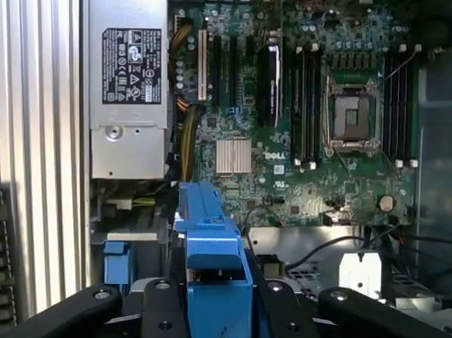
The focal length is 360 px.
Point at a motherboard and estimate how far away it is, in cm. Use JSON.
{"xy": [306, 142], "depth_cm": 45.5}
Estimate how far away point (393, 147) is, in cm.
47.0
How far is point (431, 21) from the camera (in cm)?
44.2
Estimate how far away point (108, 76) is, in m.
0.31
